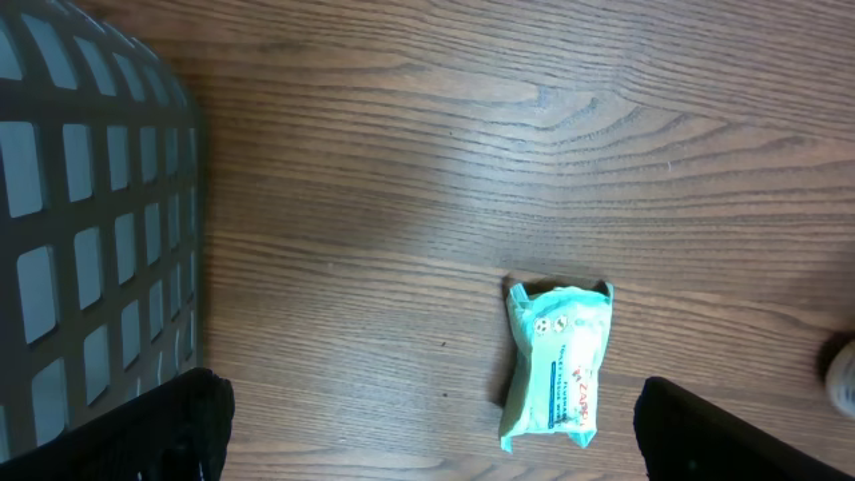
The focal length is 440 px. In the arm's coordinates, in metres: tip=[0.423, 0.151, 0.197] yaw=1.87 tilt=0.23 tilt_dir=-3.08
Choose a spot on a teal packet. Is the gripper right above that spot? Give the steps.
Teal packet: at (559, 318)
Going straight down, the gripper lands at: (411, 223)
Gap right in the image ≈ 0.097 m
Gap up in the image ≈ -0.059 m
Image right, in the arm's axes = (cos(yaw), sin(yaw)) = (cos(1.87), sin(1.87)) = (-0.295, 0.956)
Image up, in the arm's axes = (-sin(yaw), cos(yaw)) = (-0.956, -0.295)
Move = gap right × image right + gap up × image up = 0.097 × (-0.295, 0.956) + (-0.059) × (-0.956, -0.295) = (0.028, 0.110) m
Target = tip + move = (0.423, 0.151) + (0.028, 0.110) = (0.451, 0.261) m
Distance to move = √(0.028² + 0.110²) = 0.114 m
Lined up (within 0.02 m)? 0.114 ≥ 0.02, so no
